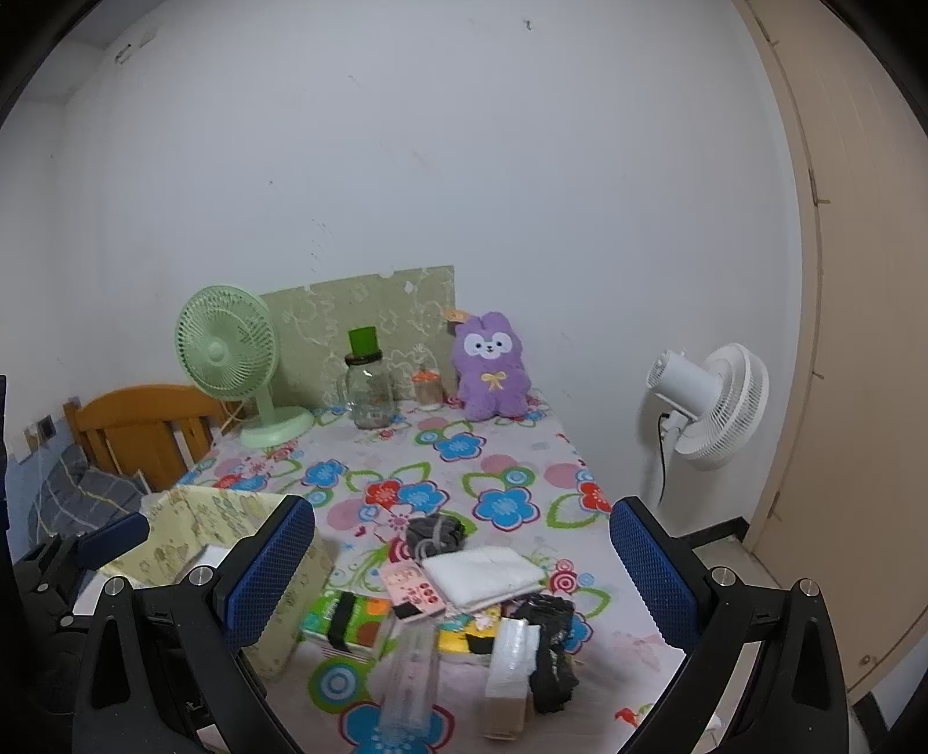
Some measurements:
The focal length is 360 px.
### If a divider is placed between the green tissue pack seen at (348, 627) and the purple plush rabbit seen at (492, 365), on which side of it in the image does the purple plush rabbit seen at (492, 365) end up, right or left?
Right

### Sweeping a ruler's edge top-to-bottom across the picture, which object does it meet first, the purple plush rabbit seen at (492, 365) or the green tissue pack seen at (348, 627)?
The purple plush rabbit

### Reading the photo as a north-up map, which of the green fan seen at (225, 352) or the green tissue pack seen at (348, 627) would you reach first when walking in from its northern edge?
The green fan

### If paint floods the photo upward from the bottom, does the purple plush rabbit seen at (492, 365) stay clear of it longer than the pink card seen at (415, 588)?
Yes

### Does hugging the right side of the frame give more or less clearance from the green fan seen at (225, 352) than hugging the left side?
More

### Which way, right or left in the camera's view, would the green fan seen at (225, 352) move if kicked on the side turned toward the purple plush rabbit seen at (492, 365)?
Left

